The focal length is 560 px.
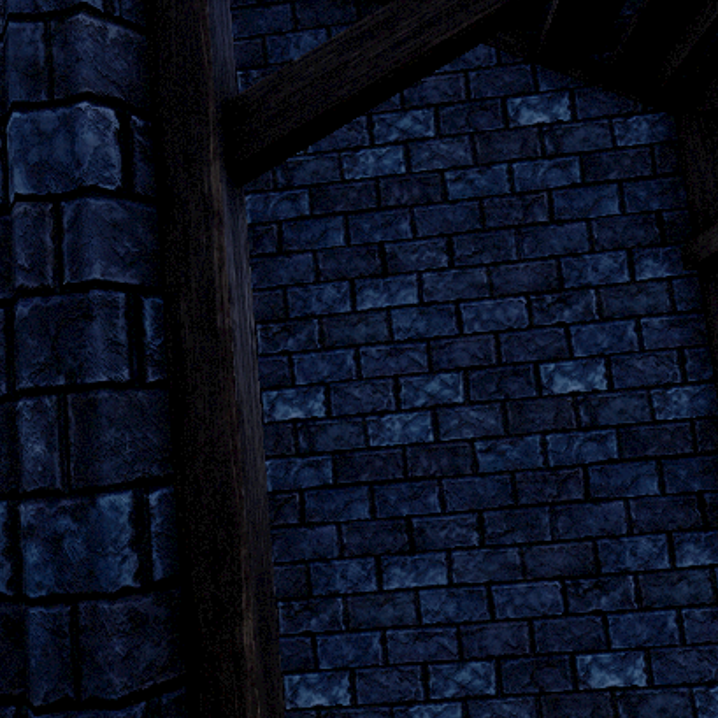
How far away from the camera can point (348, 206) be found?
3202 millimetres

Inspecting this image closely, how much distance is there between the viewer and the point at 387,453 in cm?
299

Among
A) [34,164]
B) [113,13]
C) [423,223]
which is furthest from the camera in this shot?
[423,223]

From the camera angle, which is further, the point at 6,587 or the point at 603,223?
the point at 603,223

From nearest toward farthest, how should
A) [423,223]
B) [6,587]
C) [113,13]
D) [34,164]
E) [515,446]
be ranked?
[6,587] → [34,164] → [113,13] → [515,446] → [423,223]

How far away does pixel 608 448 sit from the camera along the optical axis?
9.57 feet

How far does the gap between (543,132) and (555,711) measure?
3065 mm

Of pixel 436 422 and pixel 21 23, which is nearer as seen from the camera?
pixel 21 23

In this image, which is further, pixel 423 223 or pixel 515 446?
pixel 423 223

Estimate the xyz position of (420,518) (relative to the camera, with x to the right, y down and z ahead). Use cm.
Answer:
(33, 85, 293)

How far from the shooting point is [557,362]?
3.00 m

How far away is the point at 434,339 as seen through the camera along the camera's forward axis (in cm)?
306

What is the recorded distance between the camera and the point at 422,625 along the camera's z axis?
285 cm

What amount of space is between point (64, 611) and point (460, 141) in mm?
2989

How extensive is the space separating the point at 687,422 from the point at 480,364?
110 cm

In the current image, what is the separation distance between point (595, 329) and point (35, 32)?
2.71m

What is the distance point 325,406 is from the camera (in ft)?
10.0

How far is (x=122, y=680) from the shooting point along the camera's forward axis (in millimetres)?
954

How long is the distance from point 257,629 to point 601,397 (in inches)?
95.3

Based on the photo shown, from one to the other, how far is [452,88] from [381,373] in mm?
1659

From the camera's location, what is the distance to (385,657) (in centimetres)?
284

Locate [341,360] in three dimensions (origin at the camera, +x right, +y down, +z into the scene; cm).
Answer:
(-9, 2, 308)

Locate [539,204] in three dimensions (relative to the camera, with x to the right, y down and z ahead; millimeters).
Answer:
(993, -837, 3127)
